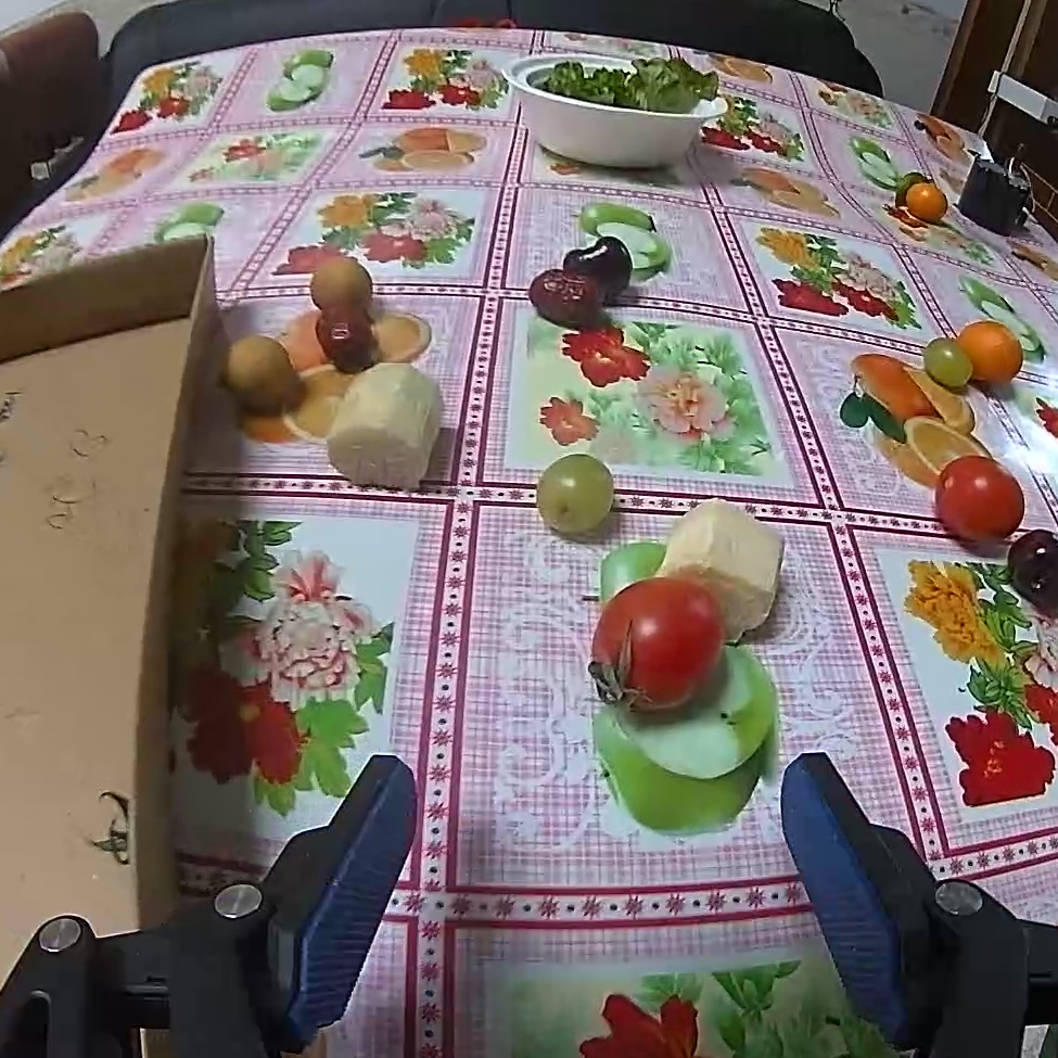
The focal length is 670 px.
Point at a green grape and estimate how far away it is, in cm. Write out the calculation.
Location: (574, 493)
Edge pixels: (576, 454), (576, 539)
Span in pixels = 539 - 454 = 85 px
Real span ~ 2.5 cm
Distance = focal length * real span / span in pixels = 670 * 2.5 / 85 = 19.7 cm
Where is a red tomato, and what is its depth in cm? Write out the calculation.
Location: (659, 641)
Edge pixels: (658, 576), (658, 711)
Span in pixels = 711 - 576 = 135 px
Real span ~ 3.1 cm
Distance = focal length * real span / span in pixels = 670 * 3.1 / 135 = 15.4 cm
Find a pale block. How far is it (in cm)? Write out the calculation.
Location: (718, 569)
Edge pixels: (681, 517), (772, 604)
Span in pixels = sqrt((772 - 681)**2 + (604 - 517)**2) = 126 px
Real span ~ 3.3 cm
Distance = focal length * real span / span in pixels = 670 * 3.3 / 126 = 17.5 cm
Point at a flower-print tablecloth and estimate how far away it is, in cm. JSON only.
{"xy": [458, 856], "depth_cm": 14.0}
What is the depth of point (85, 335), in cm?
21.9
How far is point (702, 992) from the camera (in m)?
0.126
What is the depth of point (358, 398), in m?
0.185
